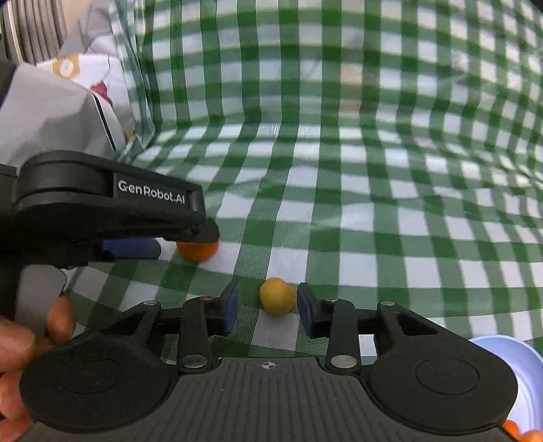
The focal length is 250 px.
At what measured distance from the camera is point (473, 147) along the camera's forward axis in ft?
1.06

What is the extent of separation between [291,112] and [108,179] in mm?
352

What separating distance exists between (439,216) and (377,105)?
0.21 metres

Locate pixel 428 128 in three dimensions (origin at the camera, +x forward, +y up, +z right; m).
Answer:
(0.343, 0.166, 0.269)

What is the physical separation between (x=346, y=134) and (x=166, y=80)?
31.3 cm

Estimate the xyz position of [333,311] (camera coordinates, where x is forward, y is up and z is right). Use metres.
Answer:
(0.088, -0.031, 0.024)

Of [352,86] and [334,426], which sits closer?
[334,426]

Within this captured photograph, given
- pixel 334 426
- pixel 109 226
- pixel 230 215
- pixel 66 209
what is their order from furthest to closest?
pixel 230 215 > pixel 109 226 > pixel 66 209 > pixel 334 426

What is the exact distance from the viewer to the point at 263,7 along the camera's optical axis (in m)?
0.27

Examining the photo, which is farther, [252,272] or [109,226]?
[252,272]

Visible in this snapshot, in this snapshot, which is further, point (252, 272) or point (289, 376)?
point (252, 272)

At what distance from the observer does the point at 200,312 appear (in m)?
0.08

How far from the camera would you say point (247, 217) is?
255 mm

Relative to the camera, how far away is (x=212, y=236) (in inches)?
7.35

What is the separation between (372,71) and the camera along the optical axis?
312 millimetres

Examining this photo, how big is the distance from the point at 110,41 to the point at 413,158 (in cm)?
54.6

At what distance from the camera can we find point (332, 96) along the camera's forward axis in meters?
0.35

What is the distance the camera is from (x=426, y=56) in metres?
0.27

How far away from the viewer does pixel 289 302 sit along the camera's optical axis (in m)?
0.19

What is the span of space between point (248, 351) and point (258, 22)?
41.4cm

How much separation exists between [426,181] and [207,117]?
0.35m

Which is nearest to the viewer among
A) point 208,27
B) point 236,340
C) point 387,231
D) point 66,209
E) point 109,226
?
point 66,209

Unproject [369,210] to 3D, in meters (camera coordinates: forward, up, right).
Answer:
(0.248, 0.017, 0.104)
